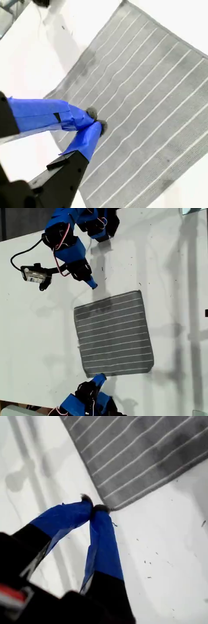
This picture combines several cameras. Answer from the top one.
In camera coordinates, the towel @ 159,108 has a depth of 285 mm.
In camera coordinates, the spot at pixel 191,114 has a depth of 259 mm.
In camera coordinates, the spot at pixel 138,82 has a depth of 314 mm.
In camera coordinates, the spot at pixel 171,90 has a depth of 281 mm.
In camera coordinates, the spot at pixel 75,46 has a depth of 411 mm.
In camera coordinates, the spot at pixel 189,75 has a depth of 270 mm.
